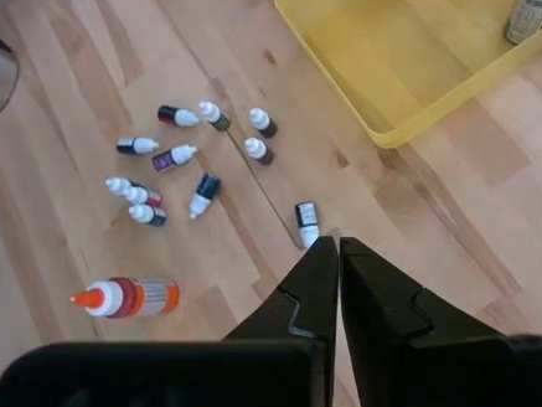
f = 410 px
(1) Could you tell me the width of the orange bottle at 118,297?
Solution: 3 cm.
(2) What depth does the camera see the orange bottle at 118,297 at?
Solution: 33 cm.
